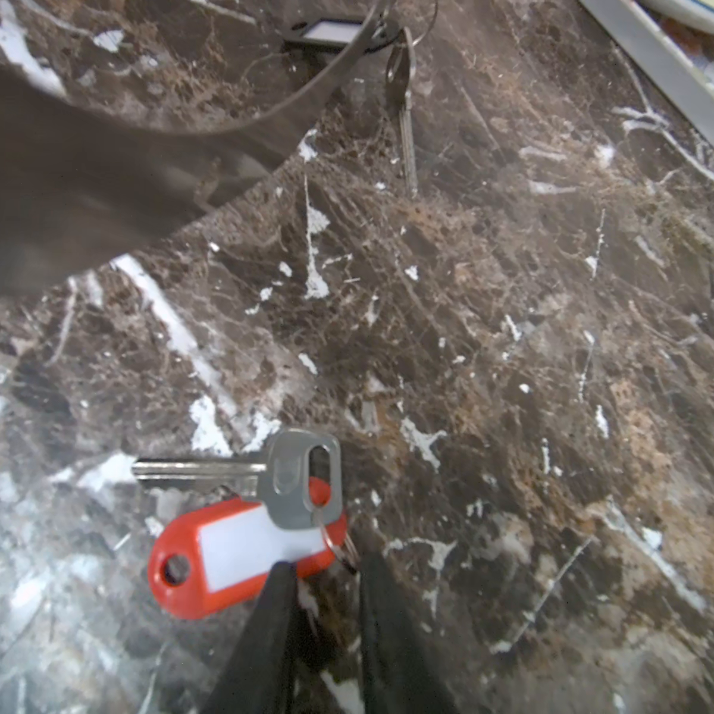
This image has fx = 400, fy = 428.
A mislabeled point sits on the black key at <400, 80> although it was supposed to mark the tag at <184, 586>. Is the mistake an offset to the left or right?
right
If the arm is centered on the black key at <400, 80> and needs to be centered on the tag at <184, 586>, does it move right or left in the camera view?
left
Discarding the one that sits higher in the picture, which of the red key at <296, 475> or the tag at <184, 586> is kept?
the tag
